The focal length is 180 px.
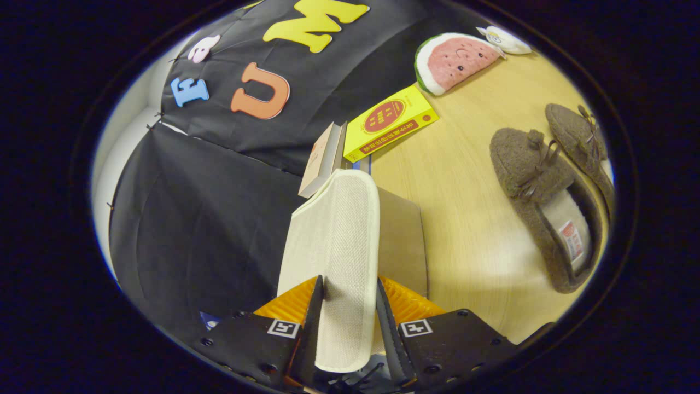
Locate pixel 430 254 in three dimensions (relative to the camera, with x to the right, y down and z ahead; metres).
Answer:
(0.113, 0.095, 0.238)

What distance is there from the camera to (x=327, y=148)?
0.515 m

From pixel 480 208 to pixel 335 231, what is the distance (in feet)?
0.647

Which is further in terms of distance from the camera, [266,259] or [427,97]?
[266,259]

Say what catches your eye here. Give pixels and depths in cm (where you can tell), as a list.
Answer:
- storage box (402, 241)
- wooden desk (465, 219): 21.3 cm
- box lid (336, 241): 14.4 cm
- watermelon plush (456, 60)

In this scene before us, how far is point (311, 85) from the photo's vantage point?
1.854ft

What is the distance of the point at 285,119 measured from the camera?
0.719 metres

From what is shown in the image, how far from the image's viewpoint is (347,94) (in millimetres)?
612

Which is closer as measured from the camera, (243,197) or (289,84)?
(289,84)

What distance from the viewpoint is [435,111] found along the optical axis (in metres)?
0.334

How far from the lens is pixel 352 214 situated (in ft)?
0.489

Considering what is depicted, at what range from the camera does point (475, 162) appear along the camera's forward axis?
225mm

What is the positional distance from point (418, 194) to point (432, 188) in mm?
31

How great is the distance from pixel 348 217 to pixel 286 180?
3.103 feet

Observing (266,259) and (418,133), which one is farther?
(266,259)

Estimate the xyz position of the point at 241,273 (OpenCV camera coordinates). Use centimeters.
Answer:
(-62.2, 46.0, 73.1)

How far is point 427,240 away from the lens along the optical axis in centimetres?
25.3

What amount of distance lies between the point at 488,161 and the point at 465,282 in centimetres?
20.1
